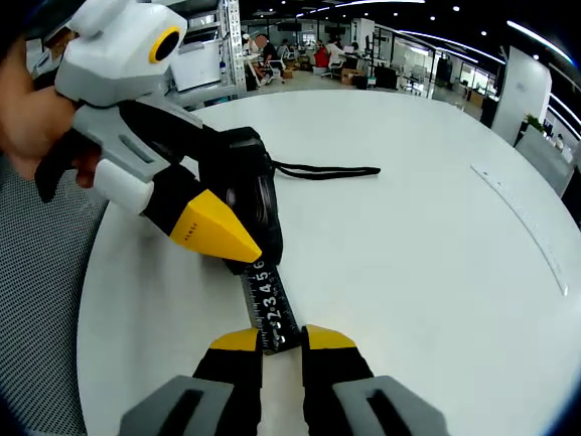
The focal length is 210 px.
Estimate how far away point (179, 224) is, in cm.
9.7
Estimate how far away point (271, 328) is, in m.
0.113
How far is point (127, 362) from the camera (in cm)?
10.0
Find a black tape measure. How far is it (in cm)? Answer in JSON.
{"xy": [268, 305], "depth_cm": 12.3}
